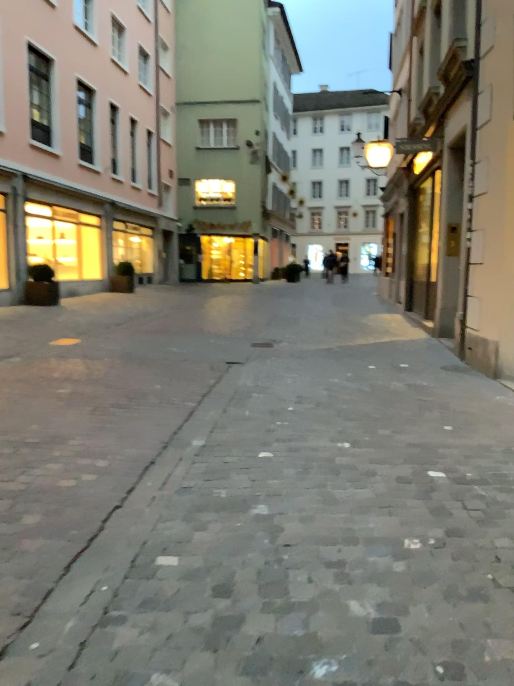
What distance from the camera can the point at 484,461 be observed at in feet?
11.2

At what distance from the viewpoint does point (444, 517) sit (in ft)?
8.95

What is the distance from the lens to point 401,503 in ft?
9.47

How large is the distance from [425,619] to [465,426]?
2377 millimetres

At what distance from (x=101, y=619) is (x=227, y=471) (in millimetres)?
1420

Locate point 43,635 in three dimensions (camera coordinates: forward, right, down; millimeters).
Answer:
(1913, -716, 1006)

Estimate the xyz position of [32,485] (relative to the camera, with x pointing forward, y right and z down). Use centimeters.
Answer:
(309, -122, 81)

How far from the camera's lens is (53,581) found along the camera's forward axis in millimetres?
2225

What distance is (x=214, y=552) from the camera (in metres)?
2.44

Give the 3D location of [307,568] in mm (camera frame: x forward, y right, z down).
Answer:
(2303, 210, 940)

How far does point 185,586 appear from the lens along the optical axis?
2186mm

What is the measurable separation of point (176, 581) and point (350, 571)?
0.69 meters

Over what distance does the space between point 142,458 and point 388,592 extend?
6.17 feet

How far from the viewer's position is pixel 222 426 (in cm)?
423

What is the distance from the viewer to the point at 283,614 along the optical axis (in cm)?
200

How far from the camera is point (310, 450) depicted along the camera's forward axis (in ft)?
12.2
